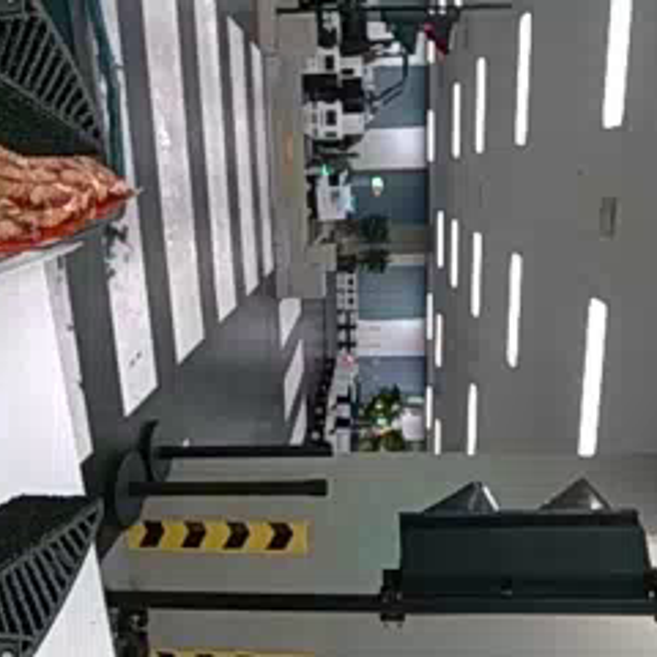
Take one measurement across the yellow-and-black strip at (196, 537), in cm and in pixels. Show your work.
Real size ≈ 77.6 cm
Endpoints: (130, 537), (307, 537)
Size in the image = 307 - 130 = 177 px
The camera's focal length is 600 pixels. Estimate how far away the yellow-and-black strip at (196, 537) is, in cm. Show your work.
Distance = focal length × real size / size in the image = 600 × 77.6 / 177 = 263.1 cm
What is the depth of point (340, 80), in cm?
912.9
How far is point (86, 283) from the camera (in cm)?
227.9
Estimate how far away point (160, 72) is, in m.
3.097
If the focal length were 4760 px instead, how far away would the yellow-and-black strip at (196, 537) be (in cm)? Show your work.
Distance = focal length × real size / size in the image = 4760 × 77.6 / 177 = 2086.9 cm
